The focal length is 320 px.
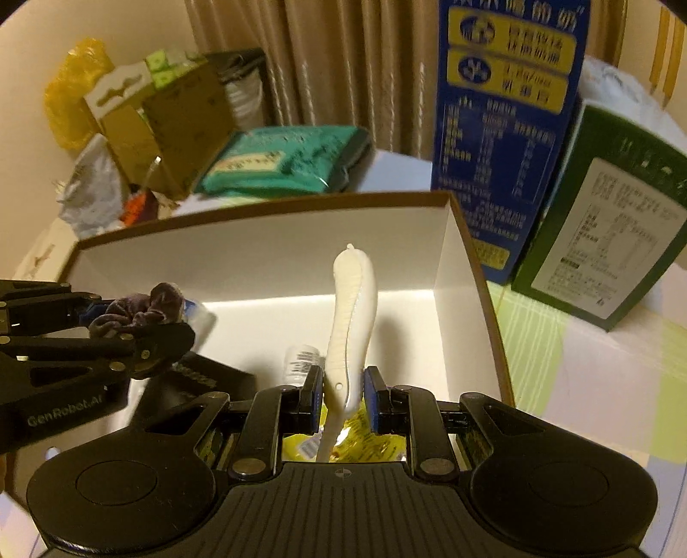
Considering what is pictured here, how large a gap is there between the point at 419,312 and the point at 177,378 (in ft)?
0.691

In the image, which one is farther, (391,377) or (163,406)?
(391,377)

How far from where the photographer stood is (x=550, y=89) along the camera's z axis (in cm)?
13.2

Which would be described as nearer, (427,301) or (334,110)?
(427,301)

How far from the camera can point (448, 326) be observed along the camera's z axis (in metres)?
0.248

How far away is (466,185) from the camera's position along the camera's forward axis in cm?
22.7

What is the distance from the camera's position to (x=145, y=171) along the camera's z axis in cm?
88.5

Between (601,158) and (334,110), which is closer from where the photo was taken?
(601,158)

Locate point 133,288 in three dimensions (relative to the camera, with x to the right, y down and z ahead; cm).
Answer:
(-22.5, -0.9, 29.4)

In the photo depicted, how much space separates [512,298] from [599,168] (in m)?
0.162

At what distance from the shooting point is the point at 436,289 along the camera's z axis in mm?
279

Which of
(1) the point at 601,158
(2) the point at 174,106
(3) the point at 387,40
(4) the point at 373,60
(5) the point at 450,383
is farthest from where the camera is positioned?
(4) the point at 373,60

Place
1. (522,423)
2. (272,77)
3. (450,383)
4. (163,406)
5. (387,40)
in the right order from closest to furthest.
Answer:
1. (522,423)
2. (163,406)
3. (450,383)
4. (387,40)
5. (272,77)

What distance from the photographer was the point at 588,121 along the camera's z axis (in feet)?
0.430

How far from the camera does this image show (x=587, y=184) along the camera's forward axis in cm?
16.4

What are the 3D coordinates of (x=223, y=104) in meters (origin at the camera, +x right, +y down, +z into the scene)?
(-0.457, -0.745, 1.019)

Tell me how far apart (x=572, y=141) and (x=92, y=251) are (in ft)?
1.330

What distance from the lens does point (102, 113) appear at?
81.4cm

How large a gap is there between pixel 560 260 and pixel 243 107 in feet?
4.301

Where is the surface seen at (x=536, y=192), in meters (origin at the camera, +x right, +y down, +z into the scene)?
(0.143, -0.077, 0.197)

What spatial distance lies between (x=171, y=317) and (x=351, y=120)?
1.338 meters

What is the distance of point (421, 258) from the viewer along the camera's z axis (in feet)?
0.850

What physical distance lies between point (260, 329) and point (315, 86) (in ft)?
4.306
